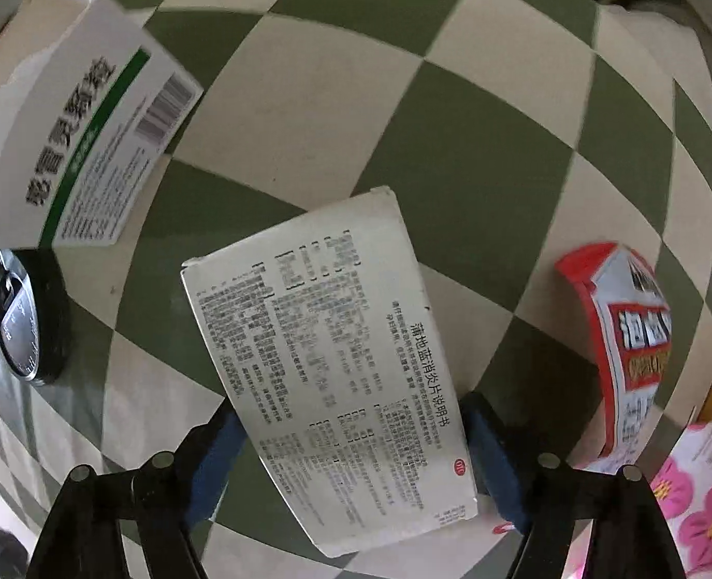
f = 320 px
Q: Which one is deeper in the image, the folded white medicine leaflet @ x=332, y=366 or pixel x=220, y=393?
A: pixel x=220, y=393
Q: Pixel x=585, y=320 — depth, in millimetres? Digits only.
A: 109
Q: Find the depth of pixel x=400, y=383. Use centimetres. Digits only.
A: 9.3
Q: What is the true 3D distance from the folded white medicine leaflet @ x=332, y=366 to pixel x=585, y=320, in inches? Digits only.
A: 4.2
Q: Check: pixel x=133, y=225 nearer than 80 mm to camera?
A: no
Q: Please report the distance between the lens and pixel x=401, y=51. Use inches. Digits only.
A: 3.9
